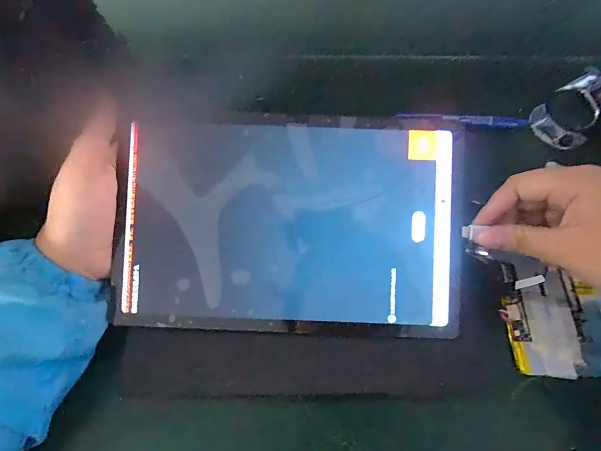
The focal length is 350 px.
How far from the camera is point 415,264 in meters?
0.242

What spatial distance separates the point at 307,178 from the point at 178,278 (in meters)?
0.114

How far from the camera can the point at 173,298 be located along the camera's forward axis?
0.240 m

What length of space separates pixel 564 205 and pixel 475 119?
0.154 meters

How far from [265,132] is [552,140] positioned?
0.290m

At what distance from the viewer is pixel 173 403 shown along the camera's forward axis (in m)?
0.244

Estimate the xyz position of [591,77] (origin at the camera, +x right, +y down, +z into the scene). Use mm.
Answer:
(256, -131, 309)

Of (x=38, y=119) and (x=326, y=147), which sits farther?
(x=38, y=119)

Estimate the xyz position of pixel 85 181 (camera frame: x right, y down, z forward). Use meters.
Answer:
(-0.134, -0.027, 0.215)

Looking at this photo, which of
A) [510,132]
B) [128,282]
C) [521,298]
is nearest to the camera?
[128,282]

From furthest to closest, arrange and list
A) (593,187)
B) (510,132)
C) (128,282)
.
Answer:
(510,132) → (128,282) → (593,187)

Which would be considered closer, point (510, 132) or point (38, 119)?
point (38, 119)

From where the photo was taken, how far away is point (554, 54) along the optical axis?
0.356 meters

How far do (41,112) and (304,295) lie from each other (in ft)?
0.876

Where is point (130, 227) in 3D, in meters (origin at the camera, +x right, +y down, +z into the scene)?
(-0.119, 0.001, 0.242)

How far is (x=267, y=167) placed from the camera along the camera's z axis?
0.799ft

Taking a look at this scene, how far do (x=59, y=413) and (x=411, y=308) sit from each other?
0.256m

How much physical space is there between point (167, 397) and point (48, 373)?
2.97 inches

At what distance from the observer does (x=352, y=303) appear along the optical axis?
0.795 feet

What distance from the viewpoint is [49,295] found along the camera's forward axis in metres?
0.208

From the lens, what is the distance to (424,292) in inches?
9.52

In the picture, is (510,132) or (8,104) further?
(510,132)

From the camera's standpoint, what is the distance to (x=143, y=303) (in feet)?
0.788
